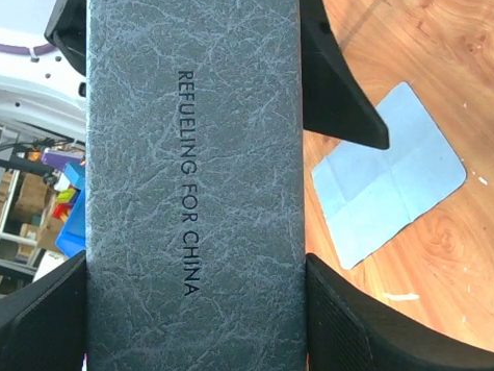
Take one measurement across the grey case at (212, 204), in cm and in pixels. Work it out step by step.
Real size ≈ 6.3 cm
Endpoints: (88, 207), (303, 203)
Apparent size = √((303 - 88)² + (207 - 203)²) = 215 px
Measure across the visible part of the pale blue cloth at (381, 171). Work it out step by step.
Real size ≈ 13.4 cm
Endpoints: (324, 215), (438, 129)
Apparent size = √((438 - 324)² + (215 - 129)²) = 143 px
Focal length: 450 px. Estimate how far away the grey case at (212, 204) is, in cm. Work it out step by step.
Distance from the camera = focal length × real size / apparent size = 450 × 6.3 / 215 = 13.2 cm
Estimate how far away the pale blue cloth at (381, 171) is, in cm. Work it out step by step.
Distance from the camera = focal length × real size / apparent size = 450 × 13.4 / 143 = 42.2 cm
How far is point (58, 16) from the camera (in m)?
0.29
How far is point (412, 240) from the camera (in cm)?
36.0
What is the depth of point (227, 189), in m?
0.13
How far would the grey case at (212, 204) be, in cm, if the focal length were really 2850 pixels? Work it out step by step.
Distance from the camera = focal length × real size / apparent size = 2850 × 6.3 / 215 = 83.5 cm
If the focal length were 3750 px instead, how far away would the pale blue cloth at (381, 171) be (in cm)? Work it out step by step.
Distance from the camera = focal length × real size / apparent size = 3750 × 13.4 / 143 = 351.4 cm
